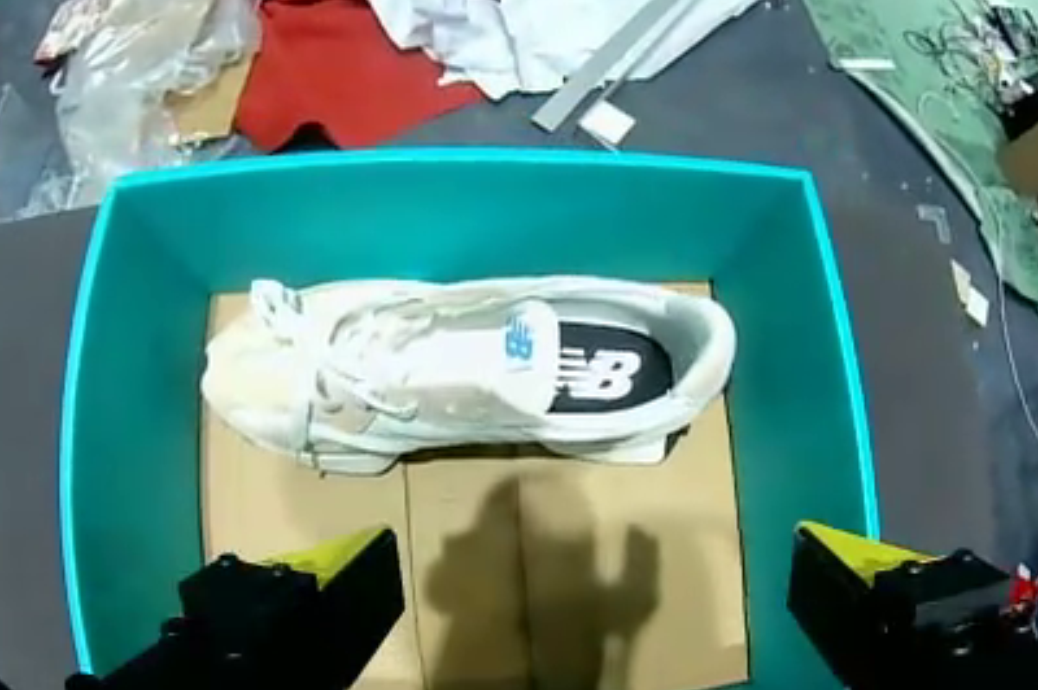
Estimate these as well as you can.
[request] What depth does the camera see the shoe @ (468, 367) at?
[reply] roughly 23.5 centimetres
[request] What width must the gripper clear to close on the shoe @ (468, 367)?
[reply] roughly 7.6 centimetres
